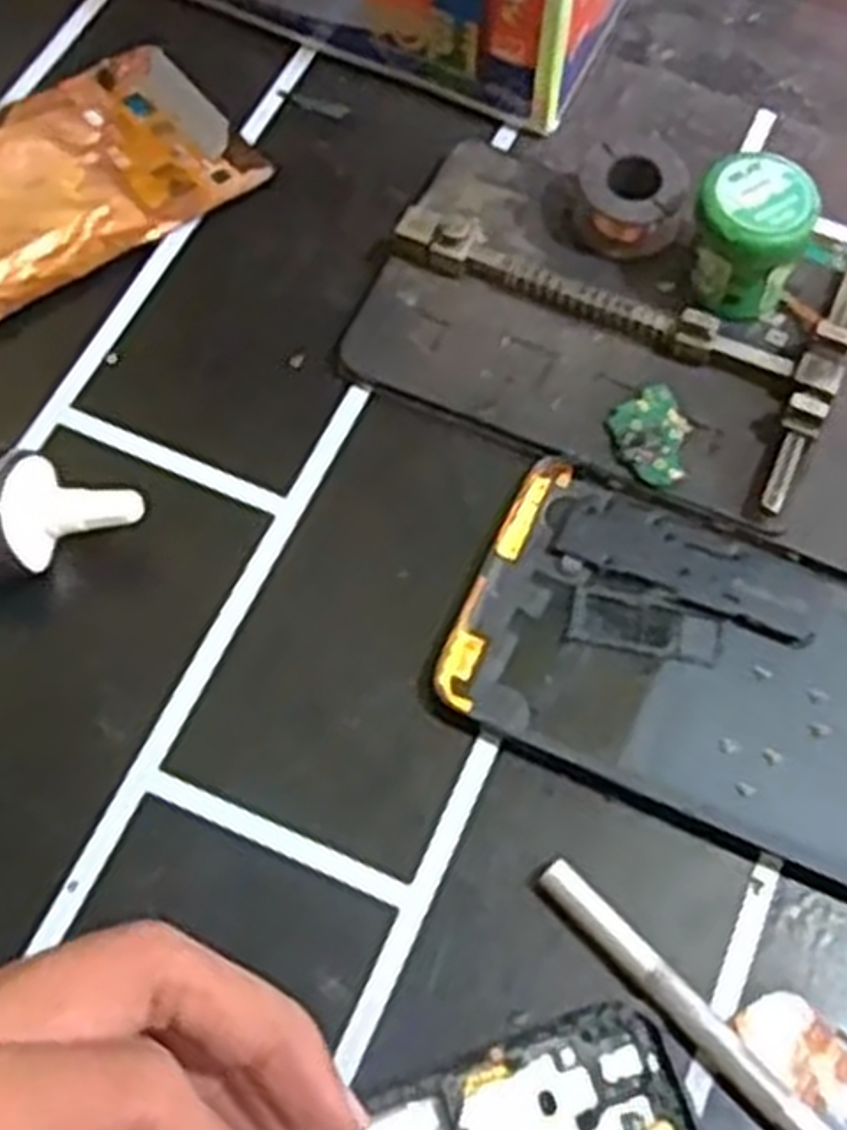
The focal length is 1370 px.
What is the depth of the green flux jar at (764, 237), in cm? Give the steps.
Edges: (753, 152), (753, 322)
Real size ≈ 4.7 cm
Apparent size = 322 - 152 = 170 px
Depth = focal length * real size / apparent size = 1370 * 4.7 / 170 = 37.9 cm
